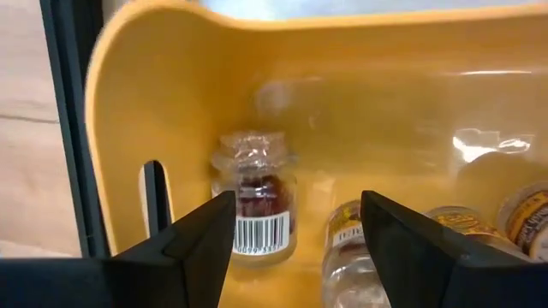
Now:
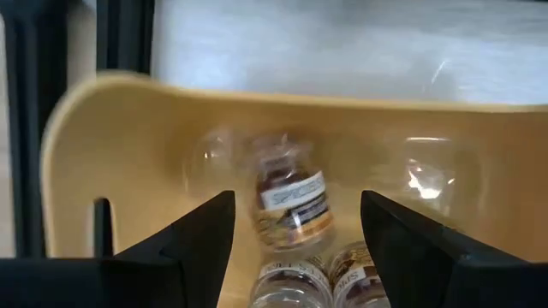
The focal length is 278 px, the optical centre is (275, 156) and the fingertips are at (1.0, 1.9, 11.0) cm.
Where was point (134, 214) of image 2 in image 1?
[186, 176]
